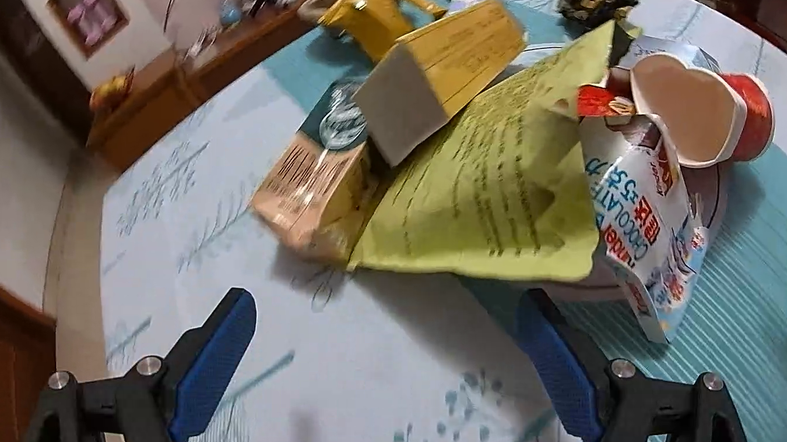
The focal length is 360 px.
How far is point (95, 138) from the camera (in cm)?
104.4
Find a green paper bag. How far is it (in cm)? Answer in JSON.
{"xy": [494, 181], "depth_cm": 11.2}
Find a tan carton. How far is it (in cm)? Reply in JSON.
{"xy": [313, 176], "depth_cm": 18.2}
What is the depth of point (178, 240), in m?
0.24
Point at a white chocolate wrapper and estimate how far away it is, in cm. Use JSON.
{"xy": [646, 222], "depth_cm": 9.6}
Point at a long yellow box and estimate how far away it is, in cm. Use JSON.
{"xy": [466, 59], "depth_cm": 15.5}
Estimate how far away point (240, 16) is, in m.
1.48
